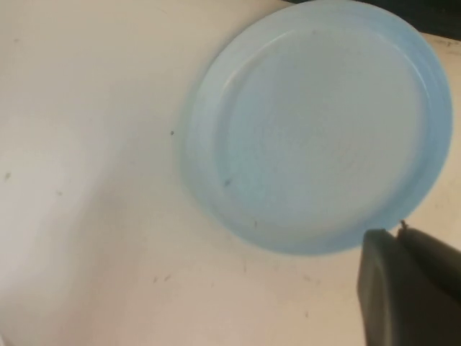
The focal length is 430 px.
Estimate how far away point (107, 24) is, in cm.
44.4
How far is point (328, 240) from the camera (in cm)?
30.7
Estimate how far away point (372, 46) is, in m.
0.323
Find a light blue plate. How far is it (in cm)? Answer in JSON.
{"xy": [318, 136], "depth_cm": 32.6}
